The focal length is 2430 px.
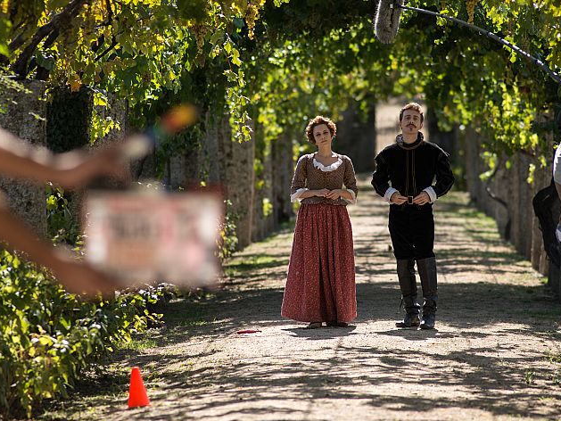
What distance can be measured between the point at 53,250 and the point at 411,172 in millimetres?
12855

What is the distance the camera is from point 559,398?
582 inches

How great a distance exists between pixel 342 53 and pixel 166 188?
994 centimetres

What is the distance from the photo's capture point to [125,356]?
19356 millimetres

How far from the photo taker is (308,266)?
20.7 meters

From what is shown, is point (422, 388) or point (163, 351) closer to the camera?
point (422, 388)

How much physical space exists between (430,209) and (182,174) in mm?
10682

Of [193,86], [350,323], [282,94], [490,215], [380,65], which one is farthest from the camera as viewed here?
[490,215]

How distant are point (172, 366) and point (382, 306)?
23.7 ft

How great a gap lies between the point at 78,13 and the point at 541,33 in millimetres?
4301

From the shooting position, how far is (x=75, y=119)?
19875 millimetres

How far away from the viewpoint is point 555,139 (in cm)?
2626

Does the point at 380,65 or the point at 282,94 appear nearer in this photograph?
the point at 380,65

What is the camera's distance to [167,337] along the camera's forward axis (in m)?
21.7

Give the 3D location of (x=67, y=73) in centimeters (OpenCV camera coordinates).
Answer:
(-168, -108, 1913)

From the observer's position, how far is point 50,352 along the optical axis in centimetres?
1427

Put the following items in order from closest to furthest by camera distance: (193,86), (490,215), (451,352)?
(451,352)
(193,86)
(490,215)

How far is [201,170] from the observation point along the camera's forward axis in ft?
104

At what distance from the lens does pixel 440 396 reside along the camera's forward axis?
1447 cm

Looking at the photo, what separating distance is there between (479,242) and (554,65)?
1084 inches

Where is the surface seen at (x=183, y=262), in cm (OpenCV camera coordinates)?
(-26, 14, 650)

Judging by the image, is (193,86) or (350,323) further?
(193,86)

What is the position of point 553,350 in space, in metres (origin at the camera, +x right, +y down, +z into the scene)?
(2.17, 1.11, 19.32)
